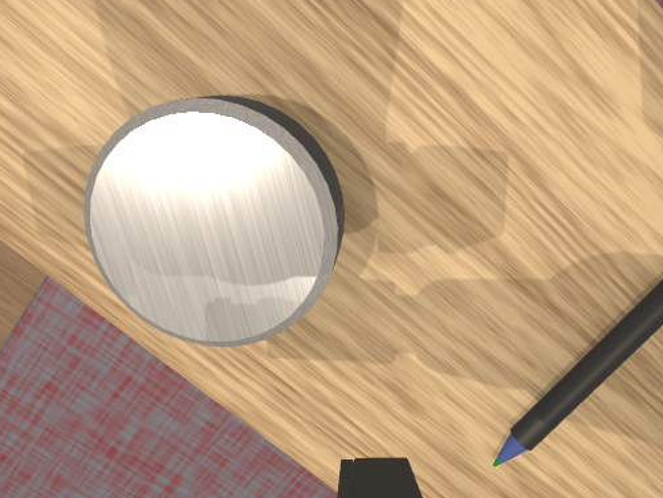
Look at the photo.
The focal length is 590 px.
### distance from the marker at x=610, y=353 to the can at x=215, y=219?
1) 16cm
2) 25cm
1)

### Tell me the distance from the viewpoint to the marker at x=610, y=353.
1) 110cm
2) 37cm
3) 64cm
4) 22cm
4)

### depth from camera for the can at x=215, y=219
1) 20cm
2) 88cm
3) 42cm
1)

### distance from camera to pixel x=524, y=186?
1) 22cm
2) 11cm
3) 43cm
1)

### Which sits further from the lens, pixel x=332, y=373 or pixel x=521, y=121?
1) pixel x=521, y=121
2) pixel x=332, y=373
2)

